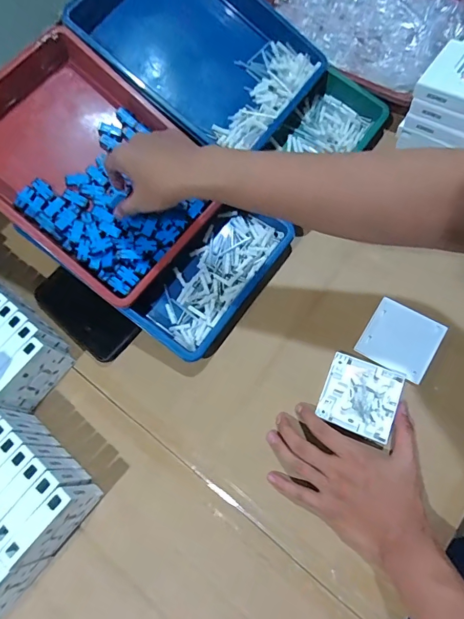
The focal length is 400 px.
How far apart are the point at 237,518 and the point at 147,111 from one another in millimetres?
536

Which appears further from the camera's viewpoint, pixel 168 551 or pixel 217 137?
pixel 217 137

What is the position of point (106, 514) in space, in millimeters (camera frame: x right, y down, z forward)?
(-154, 251, 485)

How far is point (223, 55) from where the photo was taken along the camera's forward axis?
601mm

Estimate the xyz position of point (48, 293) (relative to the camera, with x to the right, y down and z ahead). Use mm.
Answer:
(-264, -23, 573)

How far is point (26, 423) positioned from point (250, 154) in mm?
412

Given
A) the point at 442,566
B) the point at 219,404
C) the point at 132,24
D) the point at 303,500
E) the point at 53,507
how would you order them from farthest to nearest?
1. the point at 132,24
2. the point at 219,404
3. the point at 303,500
4. the point at 53,507
5. the point at 442,566

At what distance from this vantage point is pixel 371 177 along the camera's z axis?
1.181ft

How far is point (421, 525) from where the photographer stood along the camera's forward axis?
1.323ft

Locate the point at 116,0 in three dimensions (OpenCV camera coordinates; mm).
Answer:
(-189, -506, 649)

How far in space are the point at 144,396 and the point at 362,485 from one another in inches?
11.28

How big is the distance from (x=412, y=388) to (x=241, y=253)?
0.283 metres

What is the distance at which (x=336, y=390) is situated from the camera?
19.36 inches

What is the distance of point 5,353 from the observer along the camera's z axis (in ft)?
1.583

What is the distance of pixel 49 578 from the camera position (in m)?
0.465

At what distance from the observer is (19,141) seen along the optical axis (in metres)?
0.523

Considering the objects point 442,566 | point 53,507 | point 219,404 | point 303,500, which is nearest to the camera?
point 442,566

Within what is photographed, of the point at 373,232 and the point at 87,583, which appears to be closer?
the point at 373,232

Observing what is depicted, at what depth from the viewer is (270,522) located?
1.516 feet

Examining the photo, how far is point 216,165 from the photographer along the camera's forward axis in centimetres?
38.7

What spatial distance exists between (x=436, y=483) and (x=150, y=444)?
0.341m

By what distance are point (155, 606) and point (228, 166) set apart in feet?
1.611

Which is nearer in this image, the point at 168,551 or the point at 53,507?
the point at 53,507
